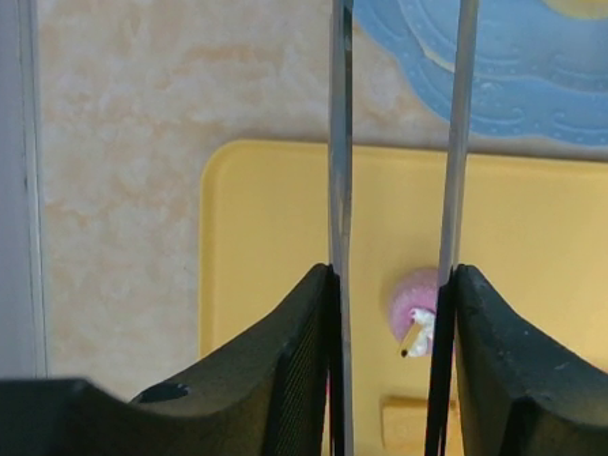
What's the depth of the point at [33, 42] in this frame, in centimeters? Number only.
46

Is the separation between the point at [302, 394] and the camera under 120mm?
Yes

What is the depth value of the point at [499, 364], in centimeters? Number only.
8

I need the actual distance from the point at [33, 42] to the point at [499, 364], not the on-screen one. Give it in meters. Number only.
0.47

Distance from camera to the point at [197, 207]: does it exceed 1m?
No

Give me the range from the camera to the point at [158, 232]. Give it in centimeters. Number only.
45

